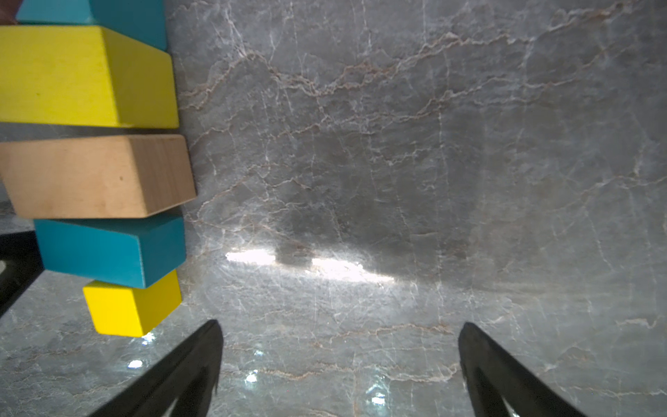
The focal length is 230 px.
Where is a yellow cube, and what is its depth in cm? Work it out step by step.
Pixel: (128, 310)
Edges: (131, 287), (138, 336)
Size in the image = √((138 − 131)² + (336 − 287)²) = 49 px
True size ≈ 2.4 cm
Distance from the camera = focal length × true size / size in the image = 230 × 2.4 / 49 = 11.3 cm
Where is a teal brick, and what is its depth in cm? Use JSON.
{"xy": [126, 252], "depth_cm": 9.9}
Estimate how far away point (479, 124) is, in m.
0.097
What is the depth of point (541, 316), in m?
0.114
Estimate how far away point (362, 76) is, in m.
0.097
